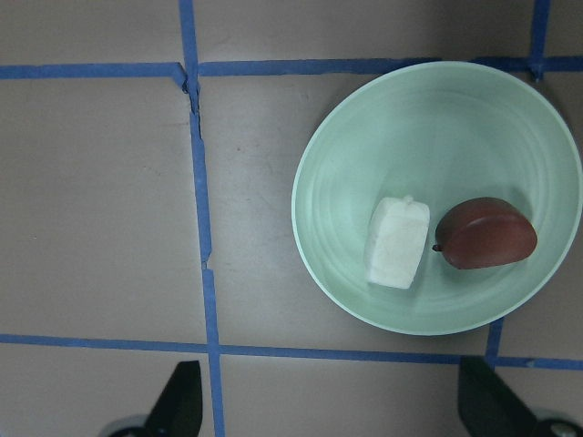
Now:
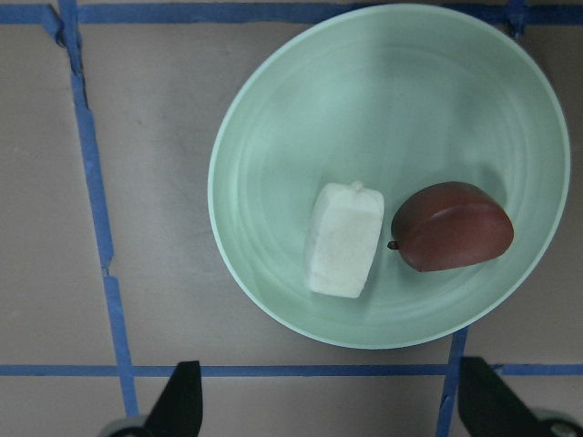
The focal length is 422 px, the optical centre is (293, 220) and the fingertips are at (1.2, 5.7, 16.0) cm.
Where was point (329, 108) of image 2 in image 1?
[385, 138]
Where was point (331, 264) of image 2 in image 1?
[387, 260]
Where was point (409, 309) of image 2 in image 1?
[451, 302]
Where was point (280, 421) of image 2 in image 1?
[338, 400]
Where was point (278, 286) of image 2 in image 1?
[341, 280]
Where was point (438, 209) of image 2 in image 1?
[474, 219]
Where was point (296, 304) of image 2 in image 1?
[356, 296]
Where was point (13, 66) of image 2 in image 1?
[148, 107]
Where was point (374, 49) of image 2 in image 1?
[421, 93]
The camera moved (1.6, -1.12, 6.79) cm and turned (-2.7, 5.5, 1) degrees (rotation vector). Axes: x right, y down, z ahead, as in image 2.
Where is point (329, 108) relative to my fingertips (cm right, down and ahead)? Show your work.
Same point in image 1: (385, 138)
Lens distortion: small, but the point shifts too little to triangulate reliably
Estimated depth ≈ 23.8 cm
Right of the camera = (x − centre x) × depth ÷ focal length = (329 − 293) × 23.8 ÷ 422 = 2.0 cm
Down from the camera = (y − centre y) × depth ÷ focal length = (108 − 220) × 23.8 ÷ 422 = -6.3 cm
Offset = (right, down, depth) − fingertips = (2.0, -6.3, 23.8) − (1.2, 5.7, 16.0) = (0.8, -12.0, 7.8) cm
Between the fingers? no
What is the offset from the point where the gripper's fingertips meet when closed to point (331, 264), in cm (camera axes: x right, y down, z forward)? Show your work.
Same point in image 1: (387, 260)
Lens distortion: small
Corrected for the turn = (387, 260) rotated by (2.7, -5.5, -1) degrees = (346, 238)
Disparity in y = 238 − 264 = -26 px
Pixels from centre = 238 − 220 = 18 px
Depth = (focal length × move down − pixels from centre × move ahead) ÷ disparity = (422 × (-1.12) − 18 × 6.79) ÷ (-26) = (-472.64 − 122.22) ÷ (-26) = -594.86 ÷ (-26) = 22.9 cm
Right of the camera = (x − centre x) × depth ÷ focal length = (331 − 293) × 22.9 ÷ 422 = 2.1 cm
Down from the camera = (y − centre y) × depth ÷ focal length = (264 − 220) × 22.9 ÷ 422 = 2.4 cm
Offset = (right, down, depth) − fingertips = (2.1, 2.4, 22.9) − (1.2, 5.7, 16.0) = (0.9, -3.3, 6.9) cm
Between the fingers? no
